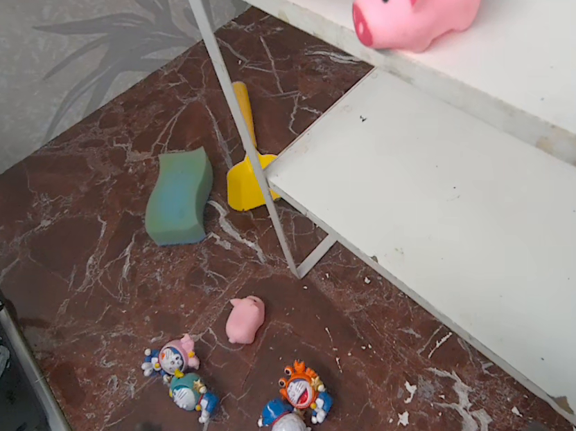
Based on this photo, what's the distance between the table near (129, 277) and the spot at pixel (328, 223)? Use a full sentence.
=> The distance separating the table near (129, 277) and the spot at pixel (328, 223) is roughly 302 millimetres.
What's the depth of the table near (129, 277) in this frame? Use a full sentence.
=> The depth of the table near (129, 277) is 554 millimetres.
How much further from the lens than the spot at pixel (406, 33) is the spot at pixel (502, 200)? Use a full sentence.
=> The spot at pixel (502, 200) is farther from the camera than the spot at pixel (406, 33) by 167 millimetres.
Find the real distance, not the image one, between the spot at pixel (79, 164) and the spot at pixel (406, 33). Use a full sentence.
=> The straight-line distance between the spot at pixel (79, 164) and the spot at pixel (406, 33) is 612 millimetres.
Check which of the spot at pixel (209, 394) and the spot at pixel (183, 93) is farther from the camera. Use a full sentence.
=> Comparing the spot at pixel (209, 394) with the spot at pixel (183, 93), the object at greater depth is the spot at pixel (183, 93).
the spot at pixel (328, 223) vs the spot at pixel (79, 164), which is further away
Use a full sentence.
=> As for the spot at pixel (328, 223) and the spot at pixel (79, 164), the farther away is the spot at pixel (79, 164).
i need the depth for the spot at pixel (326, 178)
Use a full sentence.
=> The spot at pixel (326, 178) has a depth from the camera of 360 millimetres.
